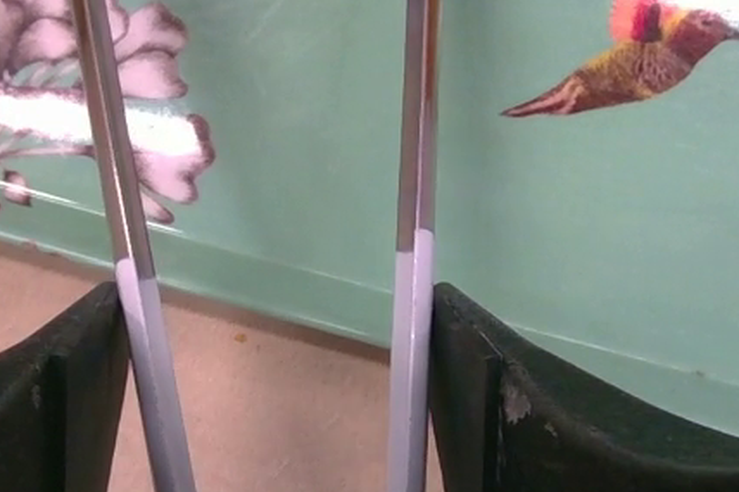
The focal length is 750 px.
> Horizontal alignment with the green floral tray at <720, 128> requires moving which way, left or right?
(A) left (B) right
(B)
